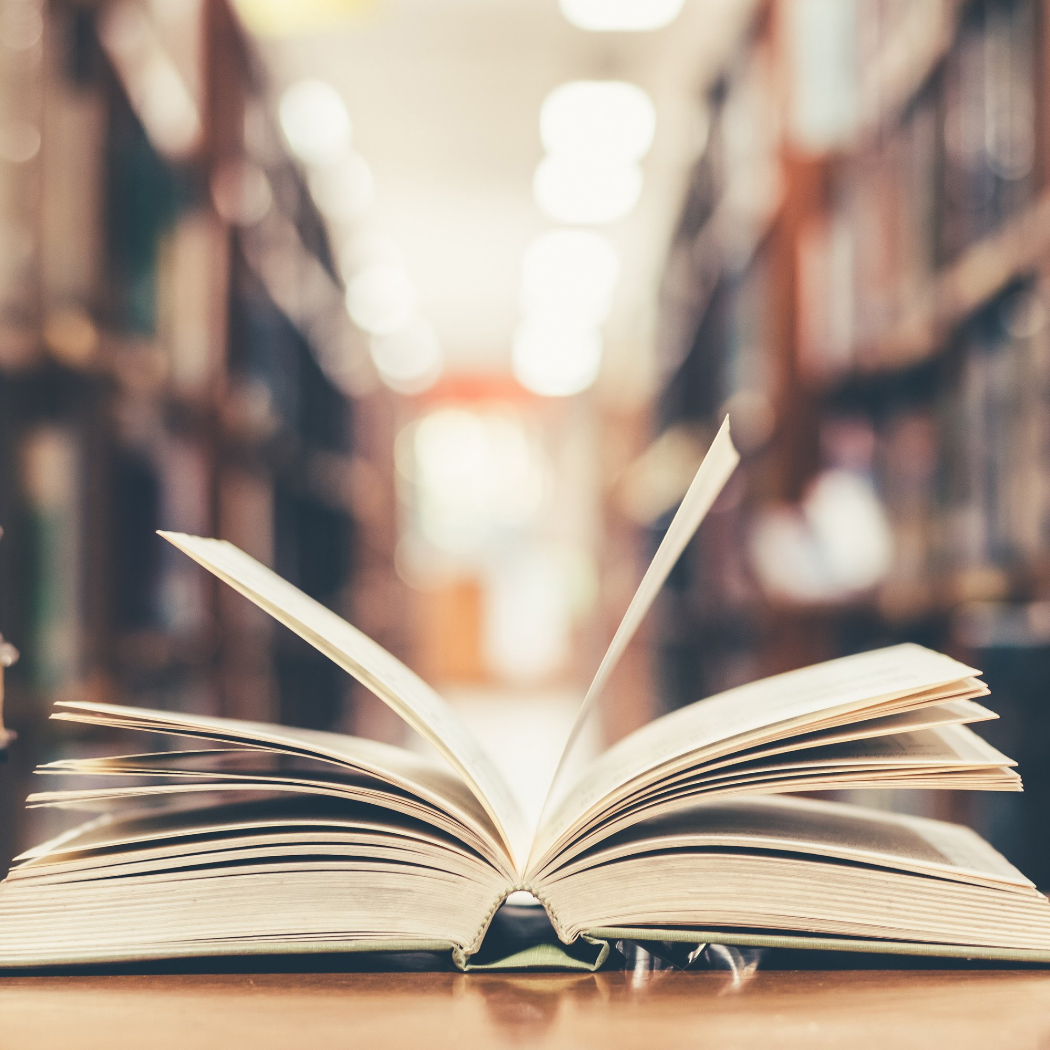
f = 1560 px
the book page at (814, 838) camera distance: 0.461 m
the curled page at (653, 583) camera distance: 0.463 m
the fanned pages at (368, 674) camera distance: 0.455 m
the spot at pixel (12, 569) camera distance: 0.658 m
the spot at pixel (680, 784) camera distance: 0.458 m
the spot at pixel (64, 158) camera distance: 0.676 m
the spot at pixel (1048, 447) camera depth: 0.632 m
